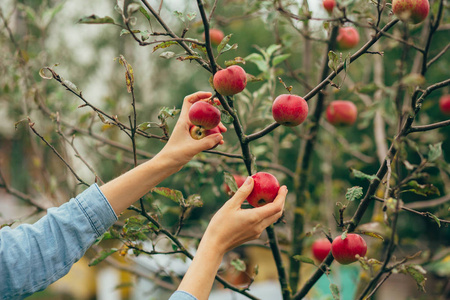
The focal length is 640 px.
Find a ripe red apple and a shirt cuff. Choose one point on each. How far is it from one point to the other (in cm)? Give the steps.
Ripe red apple: pixel (289, 110), depth ≈ 131.1 cm
Shirt cuff: pixel (96, 209), depth ≈ 130.8 cm
Gap in the image plane ≈ 44.5 cm
Depth gap = 131.1 − 130.8 = 0.3 cm
Total distance = √(gap in the image plane² + depth gap²) = √(44.5² + 0.3²) = 44.5 cm
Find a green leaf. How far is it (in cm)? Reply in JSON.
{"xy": [96, 20], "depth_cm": 113.2}
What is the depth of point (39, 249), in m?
1.279
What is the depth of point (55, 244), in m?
1.286
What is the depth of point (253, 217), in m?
1.163
